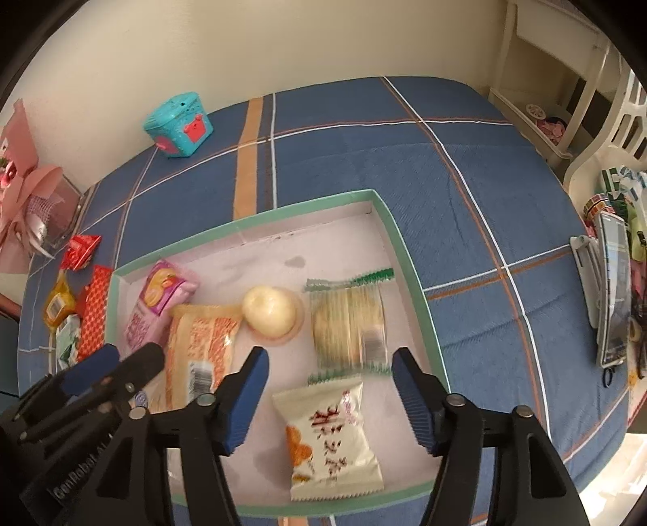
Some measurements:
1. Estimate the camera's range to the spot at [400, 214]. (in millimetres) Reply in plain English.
Maybe 216mm.
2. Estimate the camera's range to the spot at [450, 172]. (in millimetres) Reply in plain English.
Maybe 229mm.
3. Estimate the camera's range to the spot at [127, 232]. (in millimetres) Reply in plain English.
Maybe 257mm.
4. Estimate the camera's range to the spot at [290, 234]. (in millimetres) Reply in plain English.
Maybe 219mm.
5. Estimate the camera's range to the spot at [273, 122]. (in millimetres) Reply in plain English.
Maybe 292mm.
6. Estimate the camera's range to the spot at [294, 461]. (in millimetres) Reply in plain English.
Maybe 136mm.
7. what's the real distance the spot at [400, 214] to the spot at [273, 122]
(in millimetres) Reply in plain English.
That's roughly 231mm.
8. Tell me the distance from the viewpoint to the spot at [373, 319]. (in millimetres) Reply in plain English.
It's about 161mm away.
